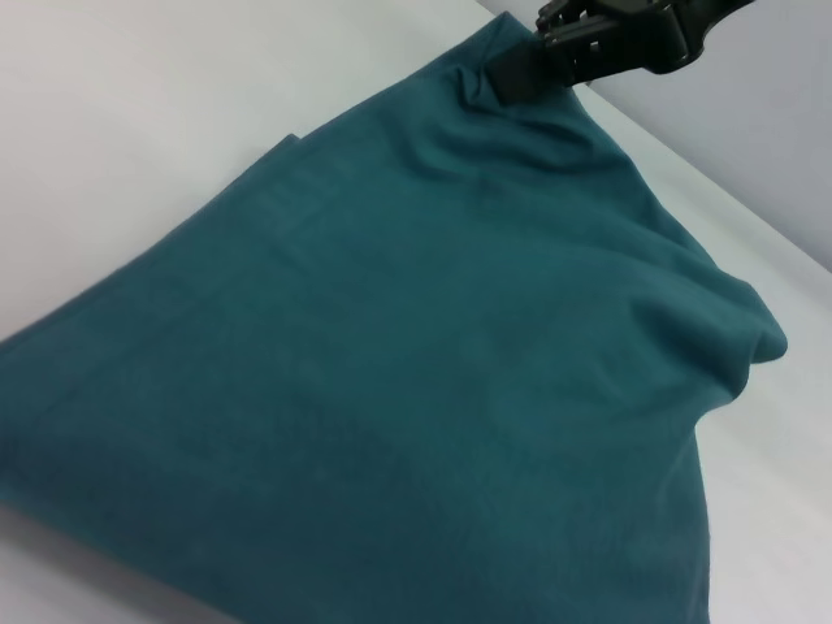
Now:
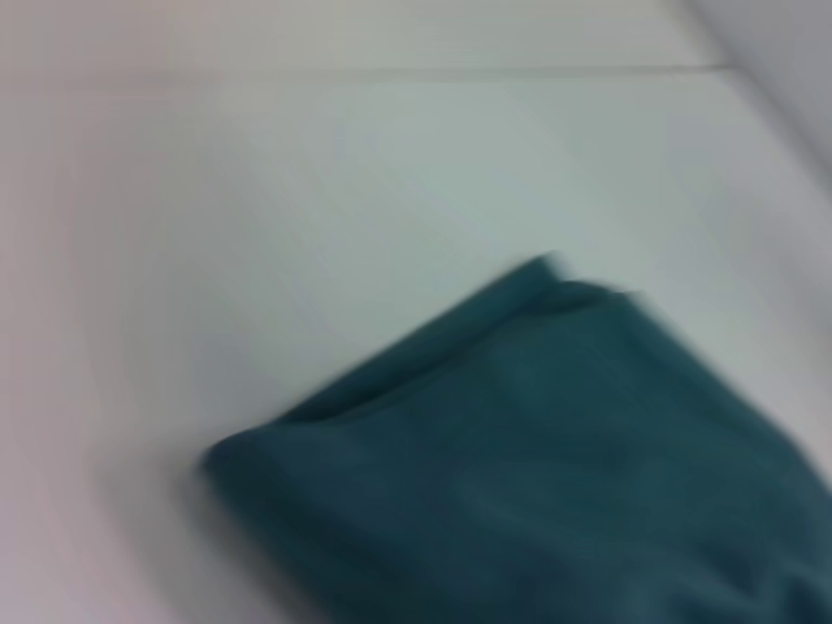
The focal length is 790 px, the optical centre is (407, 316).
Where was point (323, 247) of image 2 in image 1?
out of view
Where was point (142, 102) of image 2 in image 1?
out of view
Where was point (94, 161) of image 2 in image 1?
out of view
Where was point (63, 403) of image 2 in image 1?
out of view
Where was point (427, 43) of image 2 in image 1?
out of view
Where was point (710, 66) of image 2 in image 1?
out of view
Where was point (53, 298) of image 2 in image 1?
out of view
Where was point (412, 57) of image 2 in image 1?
out of view
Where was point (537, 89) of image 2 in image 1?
out of view
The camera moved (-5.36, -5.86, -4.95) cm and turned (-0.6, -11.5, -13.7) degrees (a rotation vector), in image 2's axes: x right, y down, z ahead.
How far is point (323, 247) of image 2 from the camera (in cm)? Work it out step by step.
Same point in image 1: out of view, so can't triangulate
Depth by eye ≈ 34.9 cm
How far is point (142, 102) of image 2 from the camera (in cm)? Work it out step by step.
Same point in image 1: out of view, so can't triangulate
Depth by eye ≈ 34.3 cm
